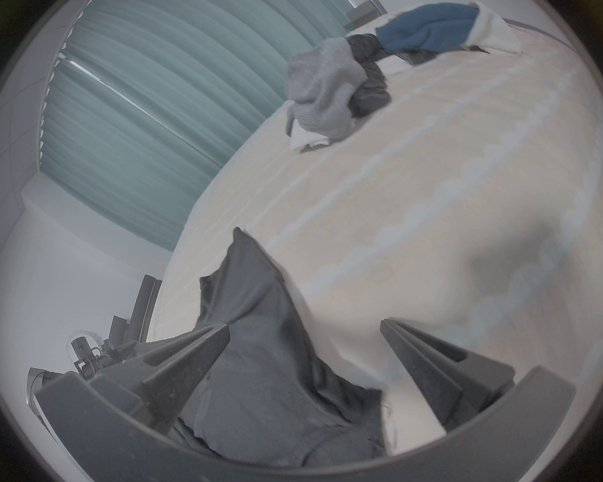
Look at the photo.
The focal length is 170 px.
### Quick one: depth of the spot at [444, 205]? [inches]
It's 3.7 in away.

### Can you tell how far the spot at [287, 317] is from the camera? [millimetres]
Roughly 131 mm from the viewpoint.

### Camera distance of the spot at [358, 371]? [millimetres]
Somewhere near 86 mm.

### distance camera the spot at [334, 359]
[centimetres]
It's roughly 10.0 cm from the lens.

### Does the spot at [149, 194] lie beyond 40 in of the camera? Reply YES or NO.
YES.

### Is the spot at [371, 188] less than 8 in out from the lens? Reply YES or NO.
YES.

